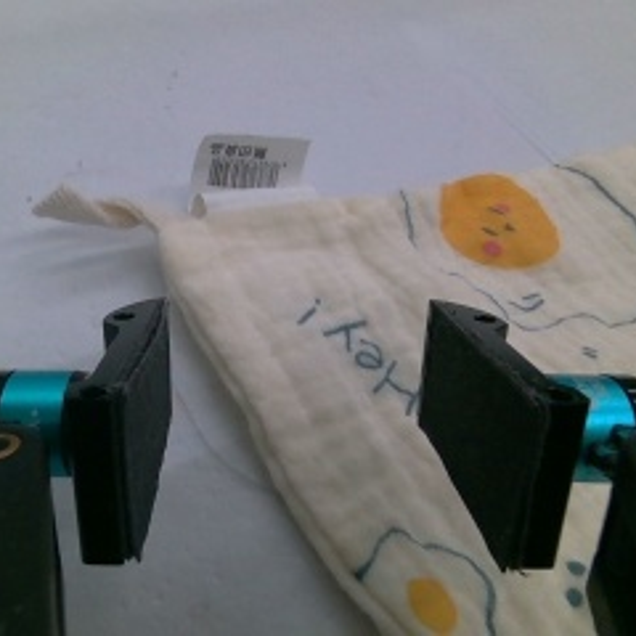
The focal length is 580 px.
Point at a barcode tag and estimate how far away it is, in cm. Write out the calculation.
Location: (242, 162)
Edge pixels: (194, 165), (303, 165)
Size in pixels = 303 − 194 = 109 px
True size ≈ 3.1 cm
Distance = focal length × true size ÷ size in pixels = 580 × 3.1 ÷ 109 = 16.5 cm
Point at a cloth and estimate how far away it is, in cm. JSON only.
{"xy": [626, 247], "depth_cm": 17.2}
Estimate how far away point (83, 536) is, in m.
0.072
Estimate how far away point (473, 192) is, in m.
0.172
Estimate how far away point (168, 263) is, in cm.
13.7
